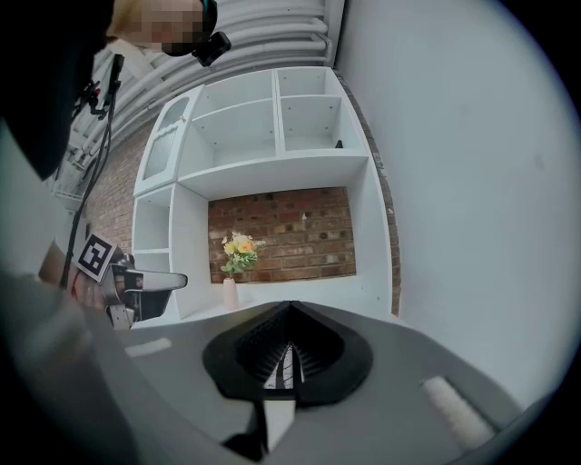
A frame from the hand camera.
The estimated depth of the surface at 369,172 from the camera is 15.6 inches.
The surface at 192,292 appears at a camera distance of 17.7 inches.
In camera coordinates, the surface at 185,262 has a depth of 17.2 inches.
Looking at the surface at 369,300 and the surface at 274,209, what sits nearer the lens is the surface at 369,300.
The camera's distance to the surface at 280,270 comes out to 26.2 inches.
